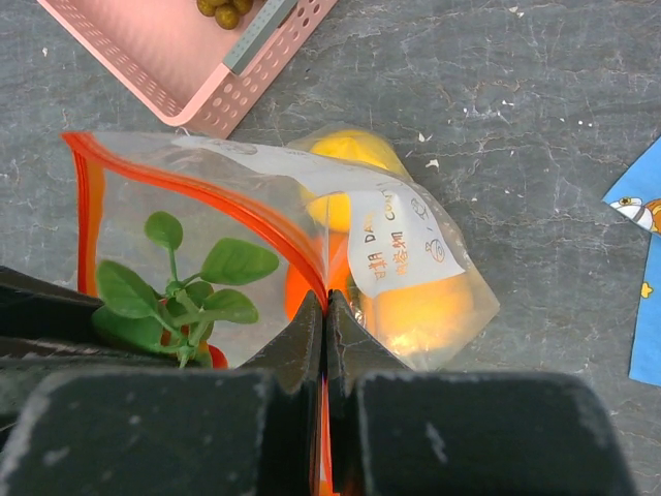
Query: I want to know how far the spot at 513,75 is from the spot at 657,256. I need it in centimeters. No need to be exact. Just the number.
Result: 18
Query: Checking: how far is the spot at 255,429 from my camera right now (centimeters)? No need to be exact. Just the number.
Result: 3
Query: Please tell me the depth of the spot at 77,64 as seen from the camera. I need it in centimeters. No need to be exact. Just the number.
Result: 44
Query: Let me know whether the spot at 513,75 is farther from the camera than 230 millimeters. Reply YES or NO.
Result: YES
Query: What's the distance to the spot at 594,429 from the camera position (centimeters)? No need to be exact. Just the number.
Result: 3
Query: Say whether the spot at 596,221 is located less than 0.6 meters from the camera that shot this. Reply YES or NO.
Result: YES
